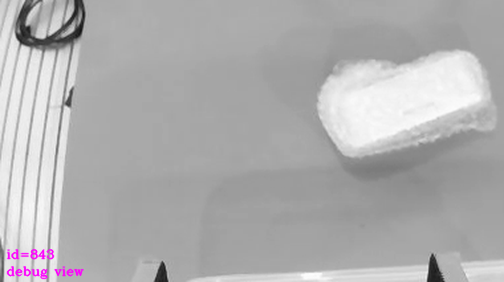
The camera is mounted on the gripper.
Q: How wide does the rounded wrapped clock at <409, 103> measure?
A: 7.4 cm.
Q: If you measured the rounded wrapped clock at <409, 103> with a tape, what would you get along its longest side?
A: 15.7 cm.
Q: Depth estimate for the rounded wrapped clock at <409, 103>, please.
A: 40.9 cm.
